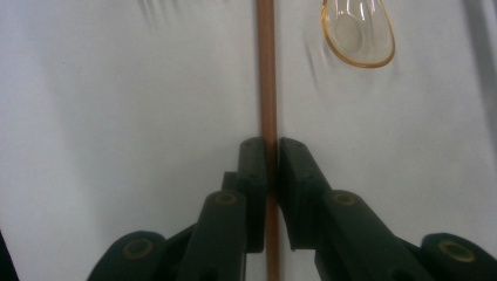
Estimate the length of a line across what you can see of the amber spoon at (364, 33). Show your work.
Physical size ≈ 2.8 cm
Opposite edges: (325, 33), (392, 33)
Apparent size = 392 - 325 = 67 px
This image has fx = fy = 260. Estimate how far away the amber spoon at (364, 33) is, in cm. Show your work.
Depth = focal length * physical size / apparent size = 260 * 2.8 / 67 = 10.9 cm
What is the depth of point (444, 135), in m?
0.108
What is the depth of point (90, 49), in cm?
10.7
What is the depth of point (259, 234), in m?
0.072
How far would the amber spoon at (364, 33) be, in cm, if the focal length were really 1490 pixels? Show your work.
Depth = focal length * physical size / apparent size = 1490 * 2.8 / 67 = 62.3 cm
